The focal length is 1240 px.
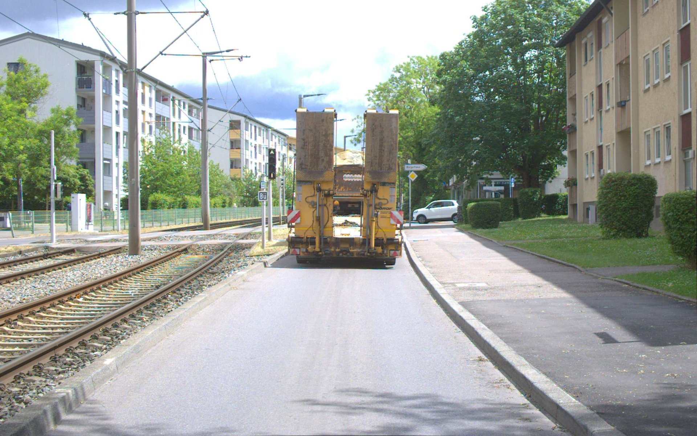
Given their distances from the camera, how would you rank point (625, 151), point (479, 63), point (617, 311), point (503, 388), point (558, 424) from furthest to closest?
point (479, 63) → point (625, 151) → point (617, 311) → point (503, 388) → point (558, 424)

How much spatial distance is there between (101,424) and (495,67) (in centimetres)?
6224

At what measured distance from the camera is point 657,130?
45.5 metres

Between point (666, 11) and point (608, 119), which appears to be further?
point (608, 119)

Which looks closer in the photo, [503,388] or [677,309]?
[503,388]

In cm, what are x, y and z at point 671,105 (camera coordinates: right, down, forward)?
(1125, -373, 4309)

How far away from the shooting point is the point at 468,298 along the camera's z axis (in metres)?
17.8

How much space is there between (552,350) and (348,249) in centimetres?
1562

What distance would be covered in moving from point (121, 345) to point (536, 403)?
5028 millimetres

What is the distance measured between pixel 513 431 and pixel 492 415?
63cm

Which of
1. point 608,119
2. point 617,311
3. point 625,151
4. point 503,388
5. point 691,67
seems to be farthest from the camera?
point 608,119

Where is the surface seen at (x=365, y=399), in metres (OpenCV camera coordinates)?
(0.15, 1.40, 9.47)

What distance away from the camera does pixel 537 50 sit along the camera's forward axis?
221ft

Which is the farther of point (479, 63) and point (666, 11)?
point (479, 63)

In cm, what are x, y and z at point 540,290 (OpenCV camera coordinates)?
(287, 113, 1835)

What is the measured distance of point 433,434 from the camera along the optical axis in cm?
806

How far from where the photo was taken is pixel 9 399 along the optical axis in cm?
984

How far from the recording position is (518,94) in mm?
67926

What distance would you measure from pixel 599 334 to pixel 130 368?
15.8 ft

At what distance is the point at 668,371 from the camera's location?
1000 cm

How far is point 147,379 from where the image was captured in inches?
396

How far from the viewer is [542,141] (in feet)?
223

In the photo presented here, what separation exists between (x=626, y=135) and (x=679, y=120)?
348 inches
